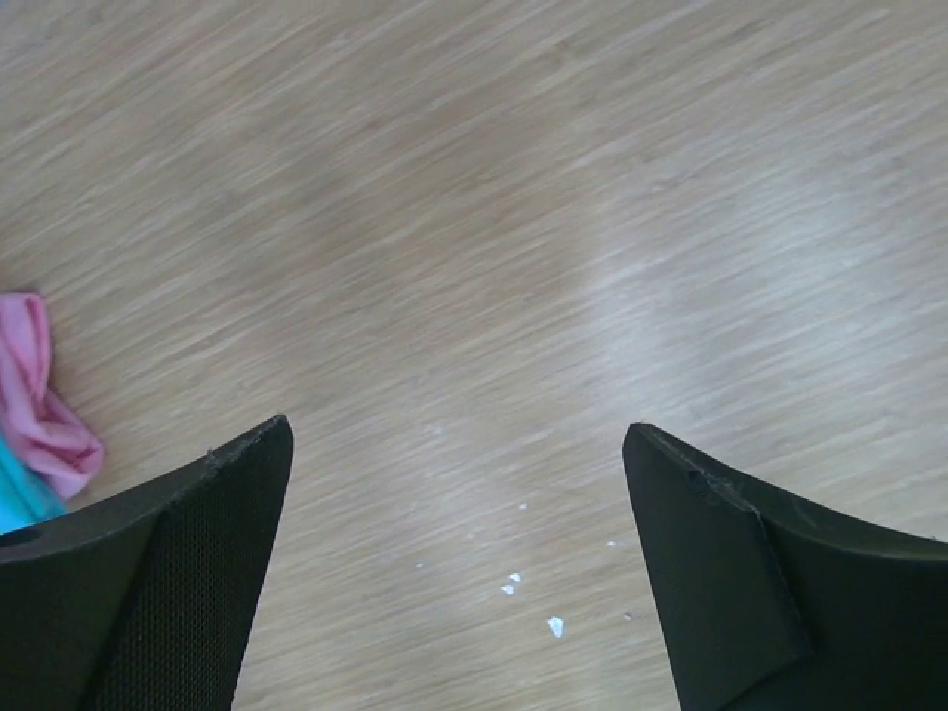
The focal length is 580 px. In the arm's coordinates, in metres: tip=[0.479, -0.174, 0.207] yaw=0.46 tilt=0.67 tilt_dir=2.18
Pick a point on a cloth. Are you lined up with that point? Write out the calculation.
Cloth: pixel (48, 437)
Spot straight below the gripper: (503, 320)
Gap right in the image ≈ -0.274 m
Gap up in the image ≈ -0.074 m
Image right, in the arm's axes = (cos(yaw), sin(yaw)) = (cos(0.46), sin(0.46)) = (0.896, 0.444)
Image up, in the arm's axes = (-sin(yaw), cos(yaw)) = (-0.444, 0.896)
Move = gap right × image right + gap up × image up = -0.274 × (0.896, 0.444) + (-0.074) × (-0.444, 0.896) = (-0.213, -0.188) m
New position = tip + move = (0.479, -0.174) + (-0.213, -0.188) = (0.266, -0.362) m
Distance to move = √((-0.213)² + (-0.188)²) = 0.284 m
Lined up (within 0.02 m)? 0.284 ≥ 0.02, so no
